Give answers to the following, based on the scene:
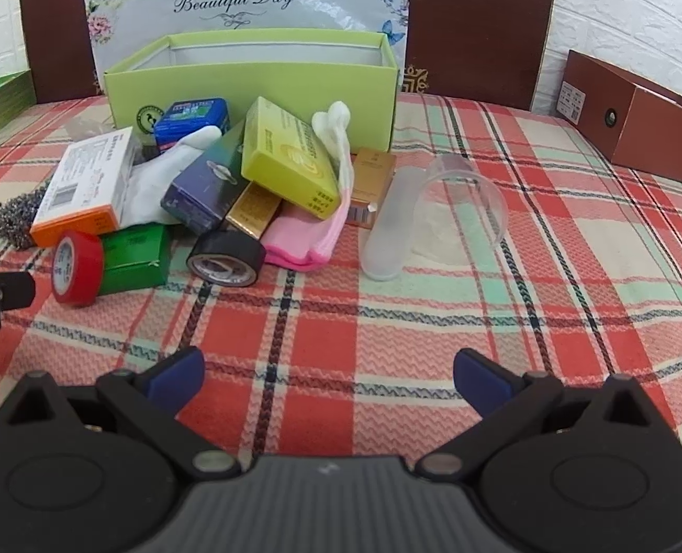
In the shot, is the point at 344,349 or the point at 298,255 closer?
the point at 344,349

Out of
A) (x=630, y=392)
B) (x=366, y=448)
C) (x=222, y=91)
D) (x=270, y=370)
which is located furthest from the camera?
(x=222, y=91)

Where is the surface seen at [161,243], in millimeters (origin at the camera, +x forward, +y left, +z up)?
(224, 112, 20)

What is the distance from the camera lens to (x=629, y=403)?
0.227ft

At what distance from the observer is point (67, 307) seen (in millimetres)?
201

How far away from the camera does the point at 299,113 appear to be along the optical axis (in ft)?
1.017

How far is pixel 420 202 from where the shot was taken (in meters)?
0.302

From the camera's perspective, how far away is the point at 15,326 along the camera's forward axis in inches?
7.22

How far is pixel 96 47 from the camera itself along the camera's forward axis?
433 mm

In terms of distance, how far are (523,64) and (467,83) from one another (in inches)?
3.70

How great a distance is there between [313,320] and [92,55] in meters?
0.574

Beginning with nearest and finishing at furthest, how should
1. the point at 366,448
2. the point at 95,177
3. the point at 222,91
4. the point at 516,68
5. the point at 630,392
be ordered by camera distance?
the point at 630,392 < the point at 366,448 < the point at 95,177 < the point at 222,91 < the point at 516,68

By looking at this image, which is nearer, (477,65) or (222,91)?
(222,91)

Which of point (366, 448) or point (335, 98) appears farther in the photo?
point (335, 98)

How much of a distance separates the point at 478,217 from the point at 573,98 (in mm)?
348

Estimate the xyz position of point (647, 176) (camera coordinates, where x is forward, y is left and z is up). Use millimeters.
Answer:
(382, -408, 124)

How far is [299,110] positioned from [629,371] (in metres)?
0.322

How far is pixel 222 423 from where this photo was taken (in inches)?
6.51

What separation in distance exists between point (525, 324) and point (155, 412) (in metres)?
0.213

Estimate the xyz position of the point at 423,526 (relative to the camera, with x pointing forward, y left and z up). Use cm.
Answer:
(4.5, -1.2, -3.4)

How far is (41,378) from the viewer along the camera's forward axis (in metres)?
0.071

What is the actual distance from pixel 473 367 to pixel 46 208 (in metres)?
0.268

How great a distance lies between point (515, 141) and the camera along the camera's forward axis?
39.8cm
